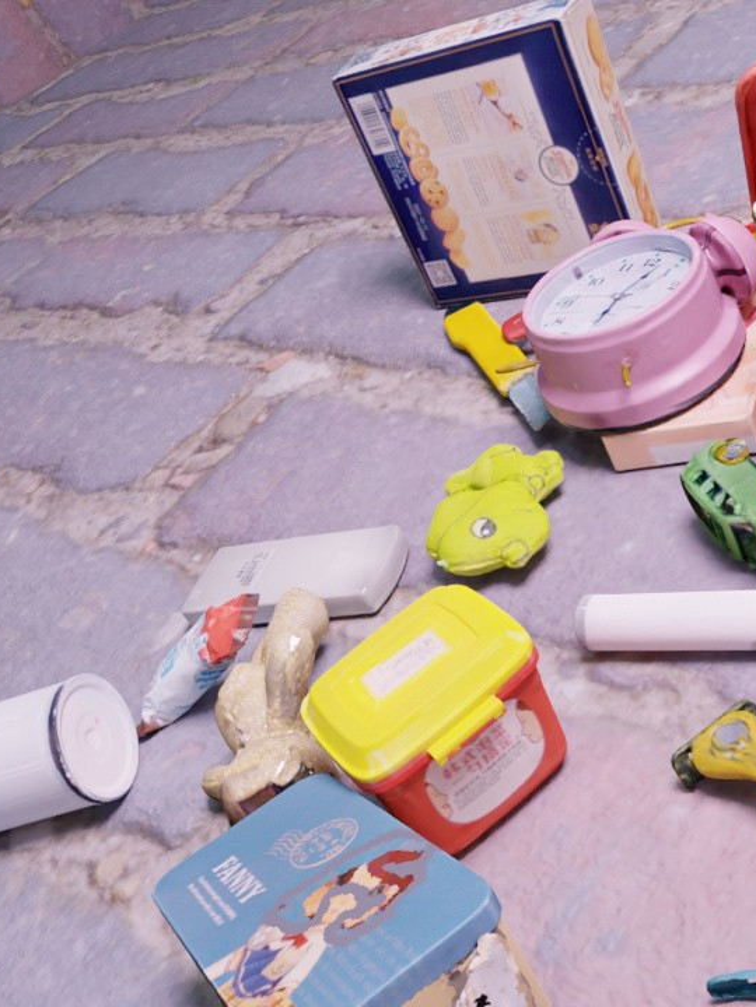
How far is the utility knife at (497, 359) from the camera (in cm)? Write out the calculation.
Edge pixels: (451, 311), (550, 417)
Real size parallel to the image plane ~ 9.4 cm
Size in the image = sqrt((550 - 451)**2 + (417 - 311)**2) = 145 px
Focal length ~ 1280 px
Depth = focal length * real size / size in the image = 1280 * 9.4 / 145 = 83.0 cm
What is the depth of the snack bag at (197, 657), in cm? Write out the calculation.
Edge pixels: (258, 598), (137, 728)
Real size parallel to the image plane ~ 9.4 cm
Size in the image = sqrt((258 - 137)**2 + (728 - 598)**2) = 178 px
Depth = focal length * real size / size in the image = 1280 * 9.4 / 178 = 67.6 cm
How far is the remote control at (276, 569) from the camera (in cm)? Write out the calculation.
Edge pixels: (190, 591), (405, 566)
Real size parallel to the image plane ~ 12.3 cm
Size in the image = sqrt((405 - 190)**2 + (591 - 566)**2) = 216 px
Depth = focal length * real size / size in the image = 1280 * 12.3 / 216 = 72.9 cm
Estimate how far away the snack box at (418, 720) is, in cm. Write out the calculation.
Edge pixels: (348, 779), (527, 631)
Real size parallel to the image plane ~ 9.7 cm
Size in the image = sqrt((527 - 348)**2 + (779 - 631)**2) = 232 px
Depth = focal length * real size / size in the image = 1280 * 9.7 / 232 = 53.5 cm
